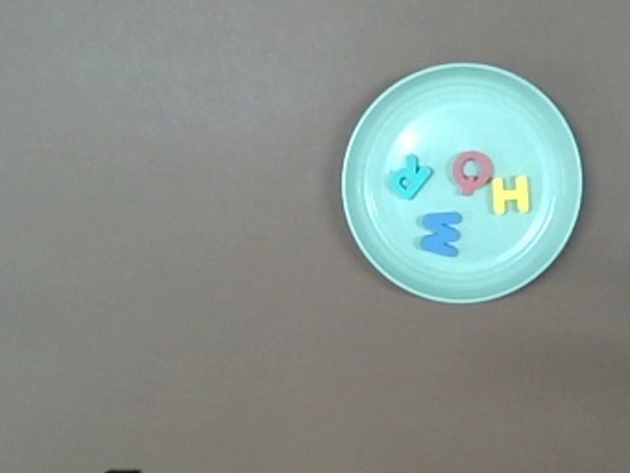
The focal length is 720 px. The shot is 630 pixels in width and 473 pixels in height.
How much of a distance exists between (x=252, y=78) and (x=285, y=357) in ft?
0.821

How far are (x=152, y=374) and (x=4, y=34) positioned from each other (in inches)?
13.01

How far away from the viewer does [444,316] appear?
0.629 meters

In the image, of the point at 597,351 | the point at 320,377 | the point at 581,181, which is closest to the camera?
the point at 581,181

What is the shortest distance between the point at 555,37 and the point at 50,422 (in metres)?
0.579

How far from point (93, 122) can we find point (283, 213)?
0.616 feet

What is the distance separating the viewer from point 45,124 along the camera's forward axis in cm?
67.1

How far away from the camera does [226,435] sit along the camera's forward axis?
2.227ft

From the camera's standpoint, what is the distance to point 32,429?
0.711m

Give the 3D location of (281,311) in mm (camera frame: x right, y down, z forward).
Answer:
(-28, 68, 655)

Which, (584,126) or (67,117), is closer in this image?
(584,126)

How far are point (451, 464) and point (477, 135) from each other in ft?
0.981

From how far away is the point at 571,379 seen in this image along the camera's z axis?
0.616 meters

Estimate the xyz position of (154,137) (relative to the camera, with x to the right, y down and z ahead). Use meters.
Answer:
(-0.140, -0.087, 0.656)

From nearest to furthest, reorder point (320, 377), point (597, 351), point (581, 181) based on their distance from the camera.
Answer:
point (581, 181) → point (597, 351) → point (320, 377)

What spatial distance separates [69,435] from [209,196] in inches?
10.55

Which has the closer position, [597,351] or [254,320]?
[597,351]

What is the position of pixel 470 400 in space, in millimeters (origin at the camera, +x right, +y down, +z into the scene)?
(141, 148, 634)

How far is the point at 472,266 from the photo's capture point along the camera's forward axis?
0.610 meters

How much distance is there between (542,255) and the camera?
58.5cm

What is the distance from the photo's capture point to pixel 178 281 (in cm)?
66.8

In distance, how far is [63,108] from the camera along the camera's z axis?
0.666 metres

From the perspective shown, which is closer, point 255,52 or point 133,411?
point 255,52
